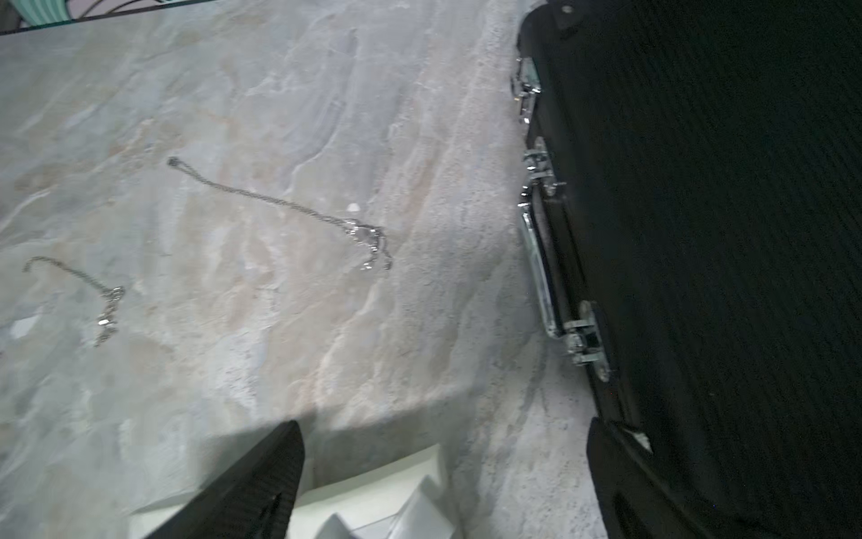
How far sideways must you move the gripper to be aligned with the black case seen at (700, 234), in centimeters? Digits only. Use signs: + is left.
-11.8

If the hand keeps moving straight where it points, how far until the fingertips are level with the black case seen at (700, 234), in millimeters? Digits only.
68

